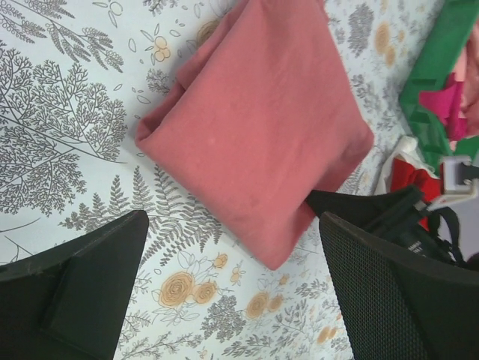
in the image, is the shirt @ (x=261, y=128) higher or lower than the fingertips Higher
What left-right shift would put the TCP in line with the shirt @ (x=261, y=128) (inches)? Right 1.0 in
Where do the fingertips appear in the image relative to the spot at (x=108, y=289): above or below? Above
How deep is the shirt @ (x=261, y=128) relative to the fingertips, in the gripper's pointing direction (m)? 0.126 m
